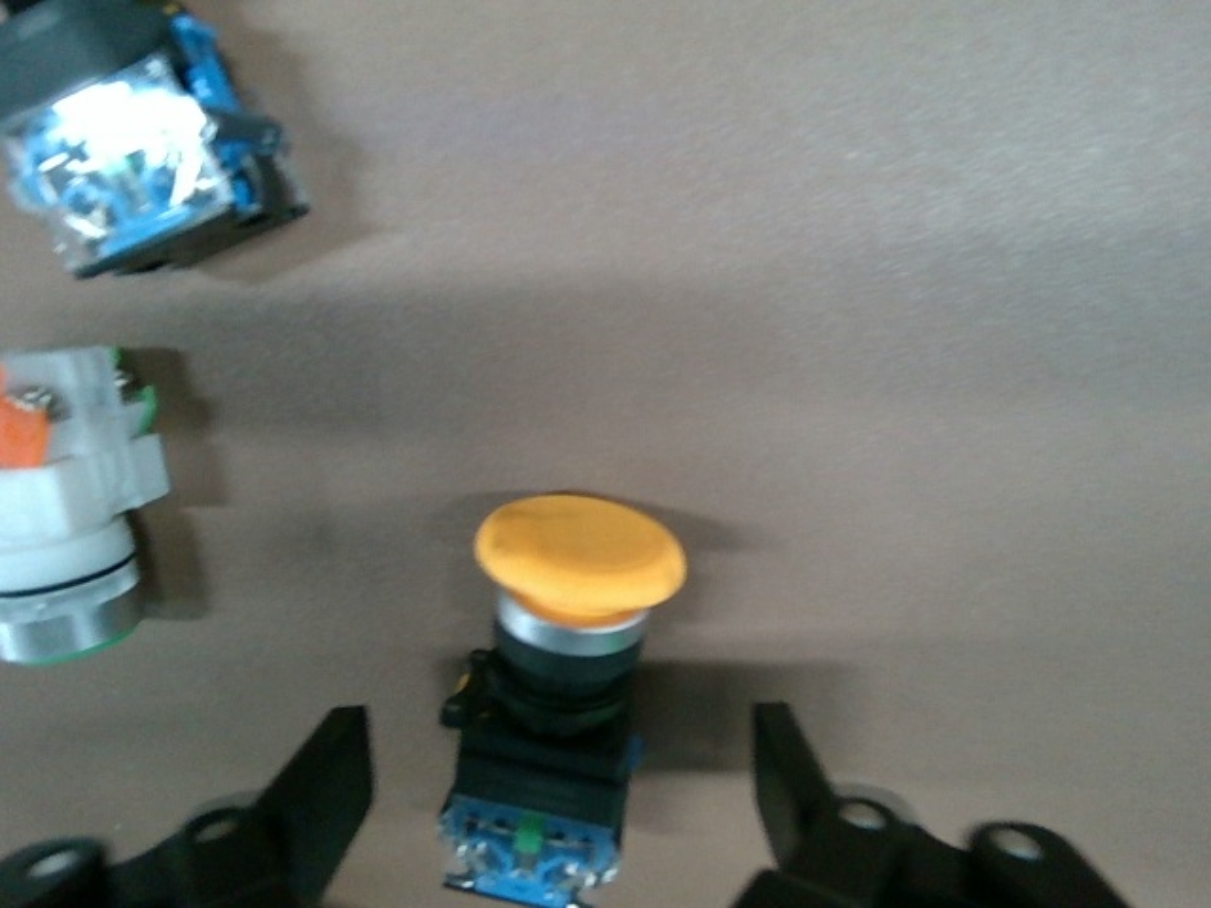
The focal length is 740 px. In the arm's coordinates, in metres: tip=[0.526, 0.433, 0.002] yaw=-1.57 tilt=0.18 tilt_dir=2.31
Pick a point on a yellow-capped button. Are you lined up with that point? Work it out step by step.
Yellow-capped button: pixel (562, 663)
Where the gripper would land: (561, 723)
Offset right in the image ≈ 0.005 m
Offset up in the image ≈ 0.028 m
Image right, in the arm's axes = (cos(yaw), sin(yaw)) = (cos(-1.57), sin(-1.57)) = (0.001, -1.000)
Image up, in the arm's axes = (-sin(yaw), cos(yaw)) = (1.000, 0.001)
Move = offset right · image right + offset up · image up = 0.005 · (0.001, -1.000) + 0.028 · (1.000, 0.001) = (0.028, -0.005) m
Goal = tip + move = (0.526, 0.433) + (0.028, -0.005) = (0.554, 0.428) m
Length of the move = √(0.028² + (-0.005)²) = 0.028 m
Lined up (within 0.02 m)? 0.028 ≥ 0.02, so no
